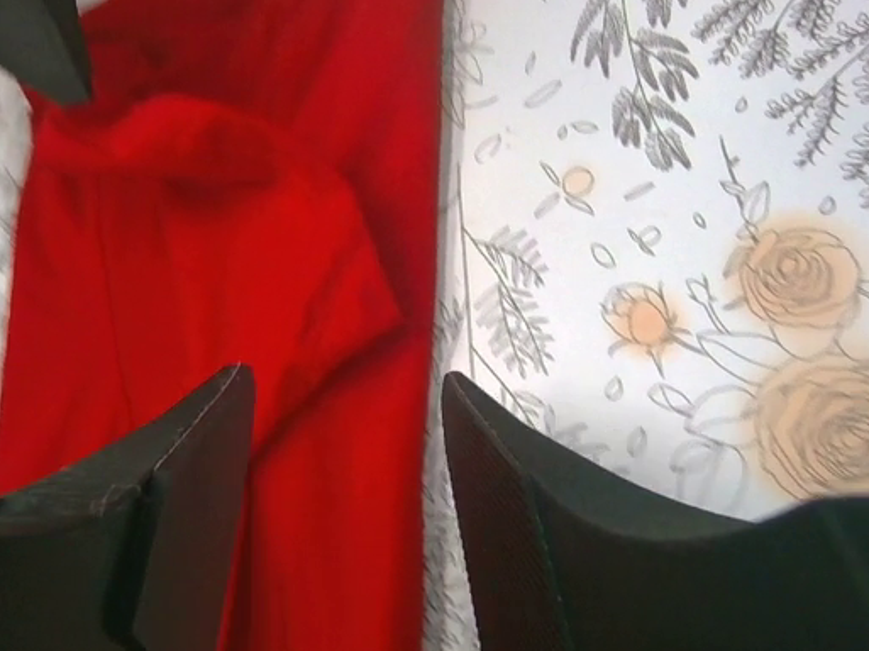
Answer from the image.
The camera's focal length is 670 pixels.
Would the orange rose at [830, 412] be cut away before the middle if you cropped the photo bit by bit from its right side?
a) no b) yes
b) yes
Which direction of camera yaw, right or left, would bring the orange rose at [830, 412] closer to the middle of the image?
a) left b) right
b) right
